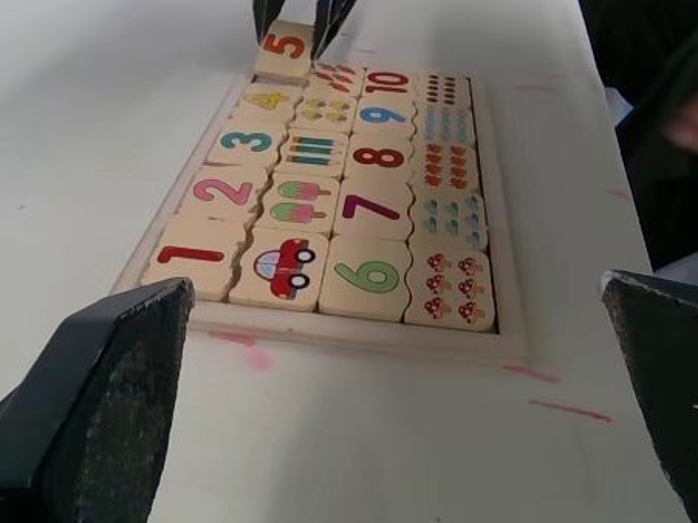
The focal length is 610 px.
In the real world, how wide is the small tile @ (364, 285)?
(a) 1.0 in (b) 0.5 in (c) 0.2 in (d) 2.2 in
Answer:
a
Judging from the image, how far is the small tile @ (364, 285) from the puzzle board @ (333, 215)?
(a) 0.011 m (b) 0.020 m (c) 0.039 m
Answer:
c
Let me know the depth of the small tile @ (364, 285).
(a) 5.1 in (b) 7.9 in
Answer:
b
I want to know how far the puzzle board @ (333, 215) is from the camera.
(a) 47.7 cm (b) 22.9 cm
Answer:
b
